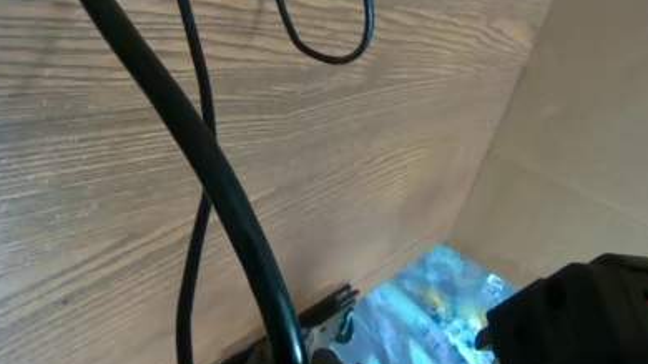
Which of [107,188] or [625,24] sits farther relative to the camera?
[625,24]

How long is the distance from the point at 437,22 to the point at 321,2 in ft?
0.720

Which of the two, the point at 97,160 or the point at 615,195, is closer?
the point at 97,160

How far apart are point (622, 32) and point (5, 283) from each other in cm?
91.2

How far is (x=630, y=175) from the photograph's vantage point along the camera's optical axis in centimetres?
89.6

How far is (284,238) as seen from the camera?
0.527 metres

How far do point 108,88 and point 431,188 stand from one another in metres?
0.622

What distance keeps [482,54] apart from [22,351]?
639 millimetres

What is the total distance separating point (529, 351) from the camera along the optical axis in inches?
5.69

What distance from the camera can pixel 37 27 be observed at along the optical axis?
0.237 m

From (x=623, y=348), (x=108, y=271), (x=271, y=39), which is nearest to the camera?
(x=623, y=348)

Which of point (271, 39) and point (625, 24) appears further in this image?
point (625, 24)

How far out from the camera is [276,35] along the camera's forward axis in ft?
1.227

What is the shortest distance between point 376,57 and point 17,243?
0.343 m

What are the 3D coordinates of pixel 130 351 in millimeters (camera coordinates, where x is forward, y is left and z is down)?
(410, 150, 131)

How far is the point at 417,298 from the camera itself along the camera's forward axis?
1.186 meters

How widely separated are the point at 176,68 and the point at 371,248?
0.483m

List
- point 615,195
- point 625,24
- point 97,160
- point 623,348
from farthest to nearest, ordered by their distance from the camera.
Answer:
point 615,195 → point 625,24 → point 97,160 → point 623,348

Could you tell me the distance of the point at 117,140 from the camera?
0.304 m

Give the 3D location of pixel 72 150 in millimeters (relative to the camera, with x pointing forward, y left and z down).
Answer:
(283, 135, -17)

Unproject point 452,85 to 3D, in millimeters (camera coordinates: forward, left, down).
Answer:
(703, -165, -125)

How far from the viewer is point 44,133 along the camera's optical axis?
26.4 cm

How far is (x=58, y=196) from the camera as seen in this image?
0.290 meters
